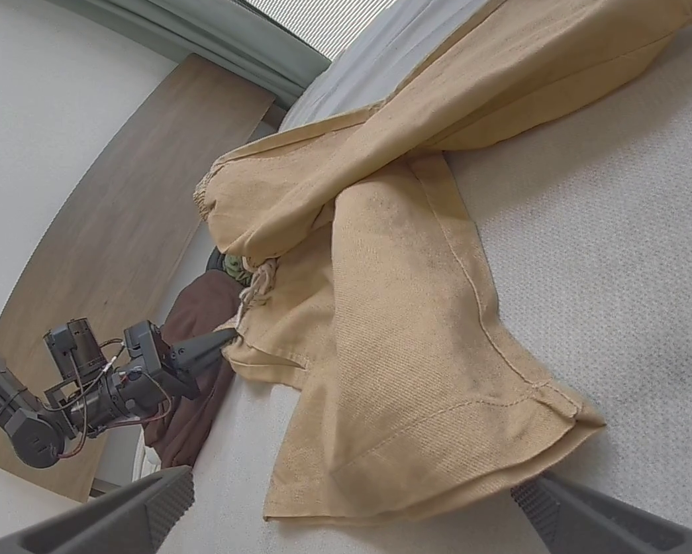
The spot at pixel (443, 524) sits 10.9cm from the camera.
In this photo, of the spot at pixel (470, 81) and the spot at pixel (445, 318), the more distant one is the spot at pixel (470, 81).
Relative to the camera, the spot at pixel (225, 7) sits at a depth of 98.4cm.
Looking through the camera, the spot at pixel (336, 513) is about 15.0cm away.
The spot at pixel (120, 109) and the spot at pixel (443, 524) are 143.4cm apart.
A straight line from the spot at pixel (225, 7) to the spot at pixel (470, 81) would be 128.2cm long.
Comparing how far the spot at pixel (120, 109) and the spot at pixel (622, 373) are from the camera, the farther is the spot at pixel (120, 109).
